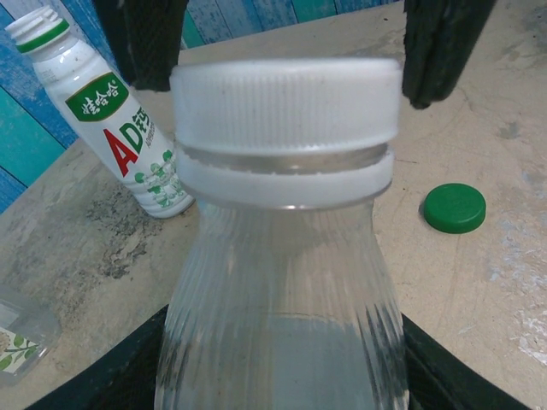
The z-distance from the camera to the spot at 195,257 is 7.3 centimeters.
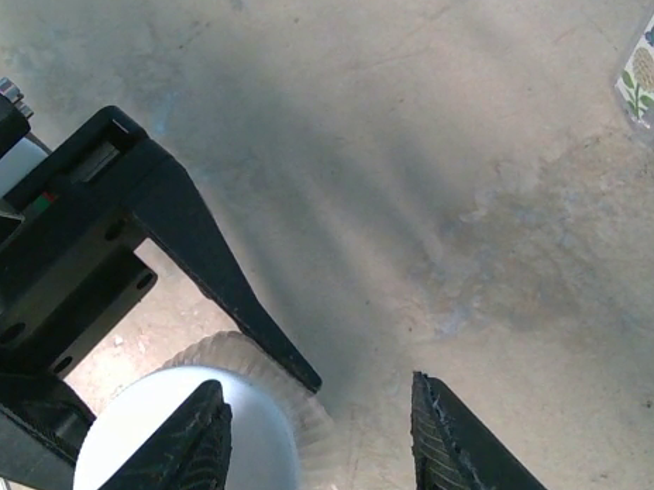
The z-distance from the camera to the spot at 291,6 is 37.1 centimeters.
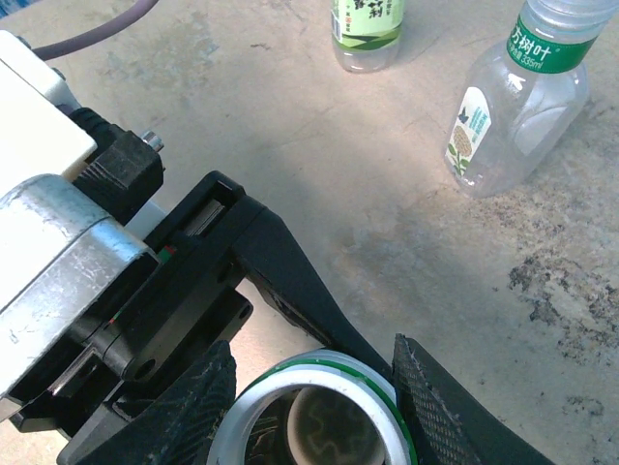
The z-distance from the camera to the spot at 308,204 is 31.2 centimeters.
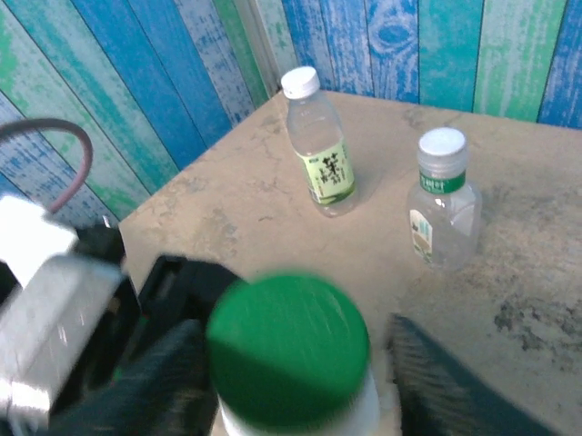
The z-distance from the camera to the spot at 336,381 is 7.8 centimeters.
